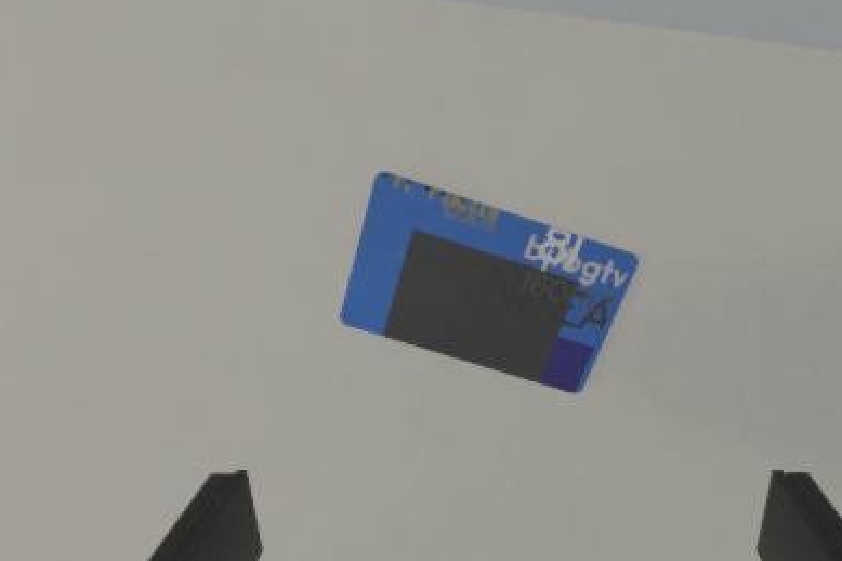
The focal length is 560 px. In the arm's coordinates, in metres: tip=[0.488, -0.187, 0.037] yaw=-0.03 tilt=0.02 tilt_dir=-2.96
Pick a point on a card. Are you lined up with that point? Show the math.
Card: at (483, 284)
Going straight down, the gripper lands at: (512, 330)
Offset right in the picture ≈ -0.009 m
Offset up in the picture ≈ 0.016 m
Picture right, in the arm's axes = (cos(yaw), sin(yaw)) = (cos(-0.03), sin(-0.03)) = (1.000, -0.030)
Picture up, in the arm's axes = (-sin(yaw), cos(yaw)) = (0.030, 1.000)
Move = offset right × picture right + offset up × picture up = -0.009 × (1.000, -0.030) + 0.016 × (0.030, 1.000) = (-0.009, 0.016) m
Goal = tip + move = (0.488, -0.187) + (-0.009, 0.016) = (0.479, -0.171) m
Length of the move = √((-0.009)² + 0.016²) = 0.018 m
Lined up (within 0.02 m)? 0.018 < 0.02, so yes
